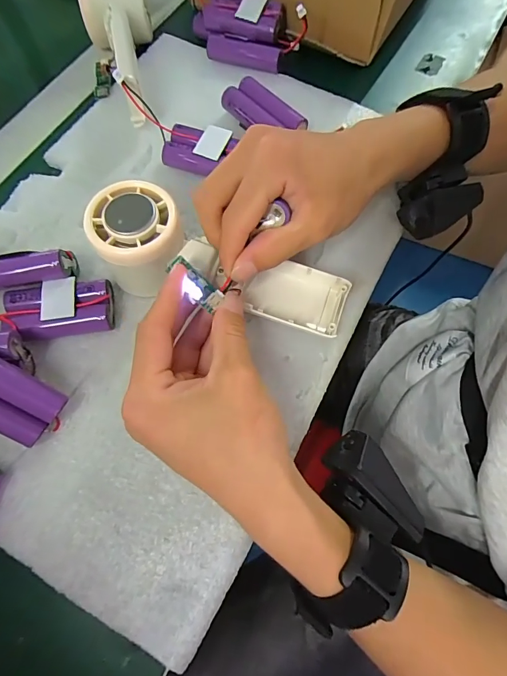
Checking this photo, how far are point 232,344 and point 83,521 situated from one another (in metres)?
0.132

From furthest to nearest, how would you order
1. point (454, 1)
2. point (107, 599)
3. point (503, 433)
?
point (454, 1) > point (503, 433) > point (107, 599)

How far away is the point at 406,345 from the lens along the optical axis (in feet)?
1.387

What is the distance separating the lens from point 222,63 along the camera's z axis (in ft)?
1.126

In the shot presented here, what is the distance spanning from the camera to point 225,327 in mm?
206

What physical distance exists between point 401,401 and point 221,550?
0.233 m

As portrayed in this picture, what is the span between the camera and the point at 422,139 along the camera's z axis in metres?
0.242

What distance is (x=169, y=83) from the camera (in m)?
0.339

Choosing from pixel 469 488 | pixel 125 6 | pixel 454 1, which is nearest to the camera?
pixel 469 488

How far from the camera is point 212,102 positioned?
1.085 ft

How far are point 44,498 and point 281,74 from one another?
1.225ft

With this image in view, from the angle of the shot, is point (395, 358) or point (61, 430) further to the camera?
point (395, 358)

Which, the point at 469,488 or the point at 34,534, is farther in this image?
the point at 469,488

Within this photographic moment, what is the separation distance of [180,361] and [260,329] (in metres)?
0.059

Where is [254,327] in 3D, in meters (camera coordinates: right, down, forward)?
(0.001, -0.007, 0.251)

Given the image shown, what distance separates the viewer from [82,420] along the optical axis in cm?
23.5

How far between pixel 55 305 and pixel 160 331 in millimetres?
102

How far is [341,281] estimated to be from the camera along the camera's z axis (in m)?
0.252

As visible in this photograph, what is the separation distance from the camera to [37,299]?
24.8cm

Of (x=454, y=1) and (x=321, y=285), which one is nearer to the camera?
(x=321, y=285)

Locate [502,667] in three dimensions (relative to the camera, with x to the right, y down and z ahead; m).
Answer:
(0.122, 0.161, 0.187)

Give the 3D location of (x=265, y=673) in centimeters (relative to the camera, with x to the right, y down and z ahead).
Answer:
(1.2, 32.2, 36.8)

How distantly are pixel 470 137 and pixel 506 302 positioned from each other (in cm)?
11.7
